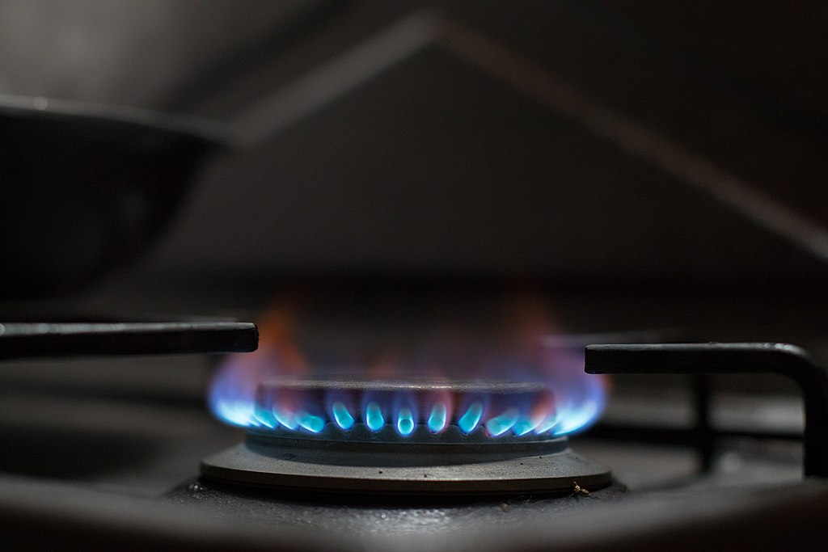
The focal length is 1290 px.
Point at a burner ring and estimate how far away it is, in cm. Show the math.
Position in the image: (400, 452)
Edges: (204, 458), (609, 472)
Size in the image = √((609 − 204)² + (472 − 458)²) = 405 px
Physical size ≈ 9.9 cm
Distance from the camera = focal length × physical size ÷ size in the image = 1290 × 9.9 ÷ 405 = 31.5 cm
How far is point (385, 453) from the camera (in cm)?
31.5
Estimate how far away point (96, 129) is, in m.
0.40
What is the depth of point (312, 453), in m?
0.32
